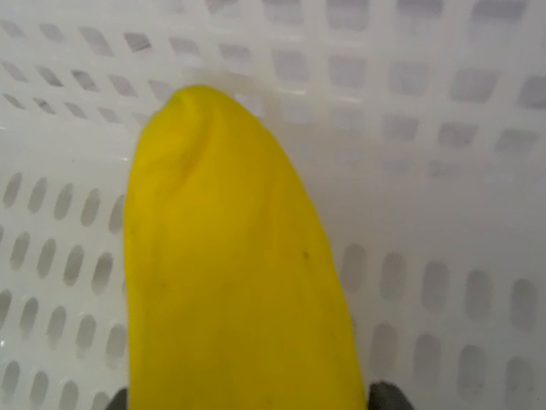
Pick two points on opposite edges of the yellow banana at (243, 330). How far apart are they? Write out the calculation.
Physical span ≈ 3.9 cm
Edges: (128, 330), (351, 330)
Apparent span = 351 - 128 = 223 px
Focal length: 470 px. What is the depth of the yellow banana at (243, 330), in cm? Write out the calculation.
Depth = focal length * physical span / apparent span = 470 * 3.9 / 223 = 8.2 cm
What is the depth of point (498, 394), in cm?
10.3
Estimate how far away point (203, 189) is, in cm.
8.6
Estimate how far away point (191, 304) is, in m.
0.08
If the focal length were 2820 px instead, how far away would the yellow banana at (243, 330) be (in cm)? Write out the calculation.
Depth = focal length * physical span / apparent span = 2820 * 3.9 / 223 = 49.3 cm
